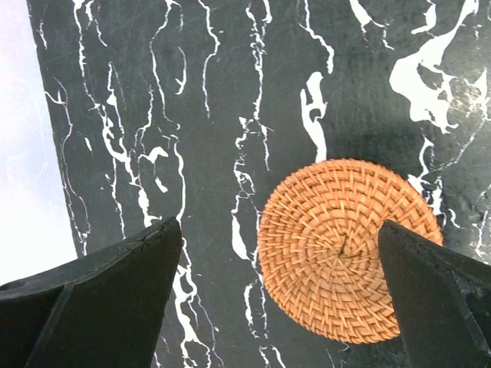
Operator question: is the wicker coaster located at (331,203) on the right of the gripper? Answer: yes
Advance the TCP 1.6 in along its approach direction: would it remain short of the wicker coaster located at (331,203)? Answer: no
